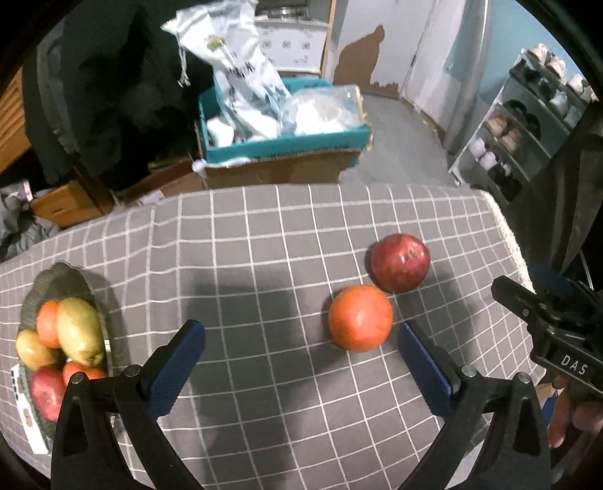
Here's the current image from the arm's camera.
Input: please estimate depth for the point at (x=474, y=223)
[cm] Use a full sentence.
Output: The point at (x=474, y=223) lies at roughly 32.6 cm from the camera.
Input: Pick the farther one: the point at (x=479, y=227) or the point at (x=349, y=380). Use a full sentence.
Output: Checking the point at (x=479, y=227) against the point at (x=349, y=380), the farther from the camera turns out to be the point at (x=479, y=227).
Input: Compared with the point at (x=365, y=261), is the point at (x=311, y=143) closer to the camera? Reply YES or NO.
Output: NO
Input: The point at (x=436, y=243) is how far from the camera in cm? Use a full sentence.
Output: The point at (x=436, y=243) sits 30.6 cm from the camera.
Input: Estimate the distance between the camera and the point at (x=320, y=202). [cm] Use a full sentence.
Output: The point at (x=320, y=202) has a depth from the camera of 28.5 cm.
